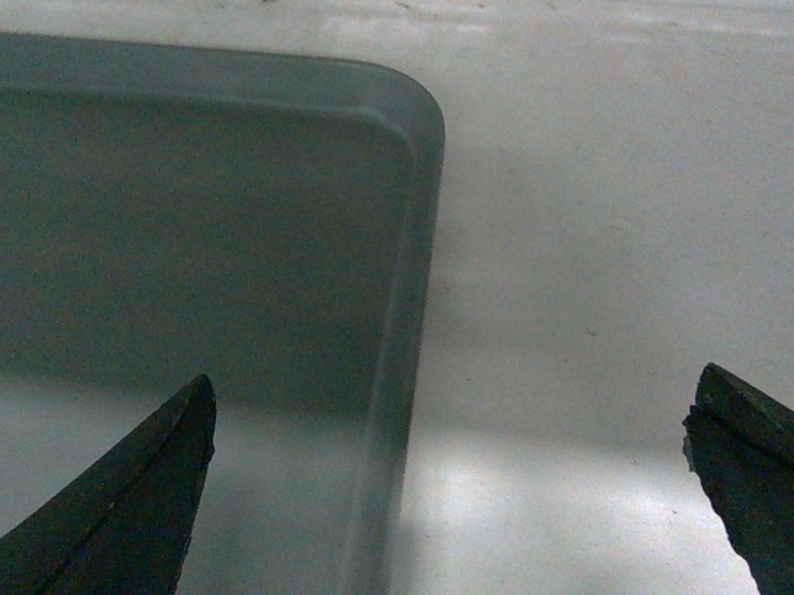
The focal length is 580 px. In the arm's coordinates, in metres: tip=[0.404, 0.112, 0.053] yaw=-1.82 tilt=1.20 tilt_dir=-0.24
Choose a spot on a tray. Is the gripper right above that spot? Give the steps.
Tray: pixel (155, 220)
Spot straight below the gripper: (441, 466)
Error right in the picture ≈ -0.084 m
Error up in the picture ≈ 0.072 m
Picture right, in the arm's axes = (cos(yaw), sin(yaw)) = (cos(-1.82), sin(-1.82)) = (-0.247, -0.969)
Picture up, in the arm's axes = (-sin(yaw), cos(yaw)) = (0.969, -0.247)
Move = error right × picture right + error up × picture up = -0.084 × (-0.247, -0.969) + 0.072 × (0.969, -0.247) = (0.091, 0.064) m
Goal = tip + move = (0.404, 0.112) + (0.091, 0.064) = (0.495, 0.176) m
Length of the move = √(0.091² + 0.064²) = 0.111 m
Lined up (within 0.02 m)? 0.111 ≥ 0.02, so no
